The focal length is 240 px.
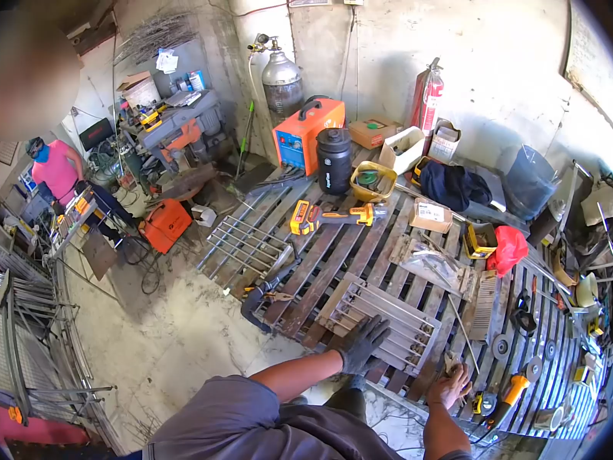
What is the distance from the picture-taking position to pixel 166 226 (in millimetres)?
1845

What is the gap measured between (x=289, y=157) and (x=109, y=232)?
2.513 metres

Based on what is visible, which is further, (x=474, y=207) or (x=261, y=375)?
(x=474, y=207)

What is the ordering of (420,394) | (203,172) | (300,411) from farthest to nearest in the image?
(203,172), (420,394), (300,411)

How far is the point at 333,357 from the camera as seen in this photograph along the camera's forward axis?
0.553 meters

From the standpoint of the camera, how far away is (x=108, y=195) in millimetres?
1752

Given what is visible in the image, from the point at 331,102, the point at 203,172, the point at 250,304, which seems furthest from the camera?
the point at 203,172

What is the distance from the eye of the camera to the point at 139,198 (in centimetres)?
240.5

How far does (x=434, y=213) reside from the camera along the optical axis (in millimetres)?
817

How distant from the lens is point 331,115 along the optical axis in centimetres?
100.2

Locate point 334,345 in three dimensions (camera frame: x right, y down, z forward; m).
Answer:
(0.083, 0.329, 0.614)

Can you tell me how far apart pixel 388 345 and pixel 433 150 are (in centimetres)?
94.6

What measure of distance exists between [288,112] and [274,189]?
1.681 feet

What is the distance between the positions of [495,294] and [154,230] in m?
2.349

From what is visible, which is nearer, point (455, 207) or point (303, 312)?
point (303, 312)

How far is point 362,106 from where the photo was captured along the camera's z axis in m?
1.314

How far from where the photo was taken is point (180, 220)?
1.931m

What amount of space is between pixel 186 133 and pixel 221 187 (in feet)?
2.434

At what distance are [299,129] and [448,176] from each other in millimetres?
682

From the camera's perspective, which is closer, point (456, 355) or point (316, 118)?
point (456, 355)

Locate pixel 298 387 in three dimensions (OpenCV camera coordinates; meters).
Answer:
(-0.013, 0.350, 0.442)

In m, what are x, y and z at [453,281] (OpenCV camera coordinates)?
(0.538, 0.181, 0.724)

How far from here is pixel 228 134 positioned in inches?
78.26
